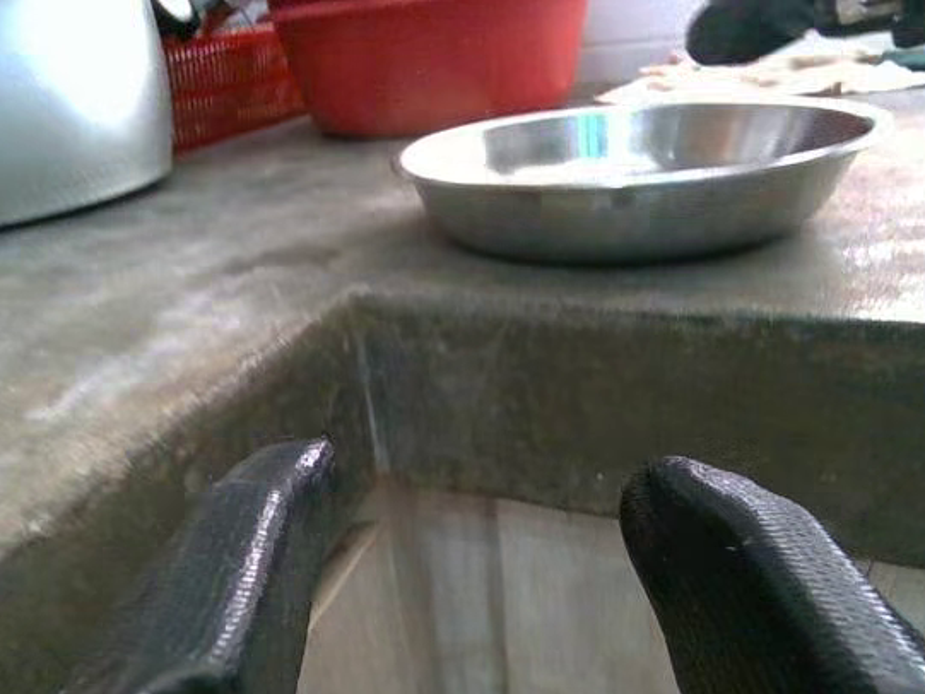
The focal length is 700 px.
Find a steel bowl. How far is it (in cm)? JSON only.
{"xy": [653, 158], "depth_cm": 31.0}
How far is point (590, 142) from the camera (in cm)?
31.9
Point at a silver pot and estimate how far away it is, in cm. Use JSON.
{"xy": [26, 106], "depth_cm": 34.6}
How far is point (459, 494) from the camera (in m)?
0.261
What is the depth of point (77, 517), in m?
0.140
